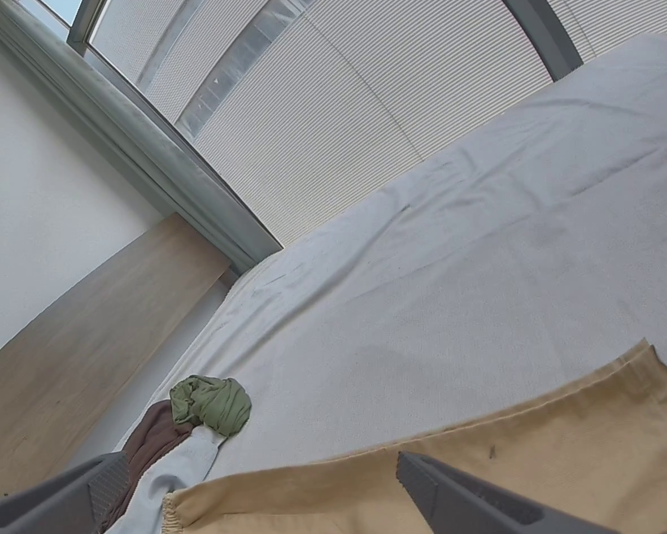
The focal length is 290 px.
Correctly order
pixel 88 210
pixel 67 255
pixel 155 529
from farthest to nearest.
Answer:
pixel 88 210 > pixel 67 255 > pixel 155 529

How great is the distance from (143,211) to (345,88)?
3.504ft

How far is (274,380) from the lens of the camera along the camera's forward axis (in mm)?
461

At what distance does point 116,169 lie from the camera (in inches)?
47.34

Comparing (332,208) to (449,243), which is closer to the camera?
(449,243)

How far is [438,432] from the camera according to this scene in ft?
0.70

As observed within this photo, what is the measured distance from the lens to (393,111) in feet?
3.48

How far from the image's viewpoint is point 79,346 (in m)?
0.70

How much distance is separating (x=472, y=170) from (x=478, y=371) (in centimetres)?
52.6

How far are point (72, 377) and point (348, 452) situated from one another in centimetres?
92.8

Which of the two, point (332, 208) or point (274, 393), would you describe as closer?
point (274, 393)

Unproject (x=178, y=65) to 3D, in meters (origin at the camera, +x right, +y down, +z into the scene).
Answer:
(-0.648, -0.961, 1.094)

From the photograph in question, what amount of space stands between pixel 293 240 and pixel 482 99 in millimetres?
971

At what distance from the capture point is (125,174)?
3.986 feet

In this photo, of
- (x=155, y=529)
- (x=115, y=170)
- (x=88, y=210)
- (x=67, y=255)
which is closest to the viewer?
(x=155, y=529)

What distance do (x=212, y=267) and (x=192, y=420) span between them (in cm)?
100.2

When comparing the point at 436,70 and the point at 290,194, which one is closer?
the point at 436,70

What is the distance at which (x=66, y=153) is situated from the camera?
3.308 ft

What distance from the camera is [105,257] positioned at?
97.7 cm

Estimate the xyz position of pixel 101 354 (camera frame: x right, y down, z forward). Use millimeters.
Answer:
(-769, 281, 750)

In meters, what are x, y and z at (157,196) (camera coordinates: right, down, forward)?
(-0.833, -0.371, 1.250)

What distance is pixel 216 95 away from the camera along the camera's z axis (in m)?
1.15

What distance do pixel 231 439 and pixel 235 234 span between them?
105.2cm
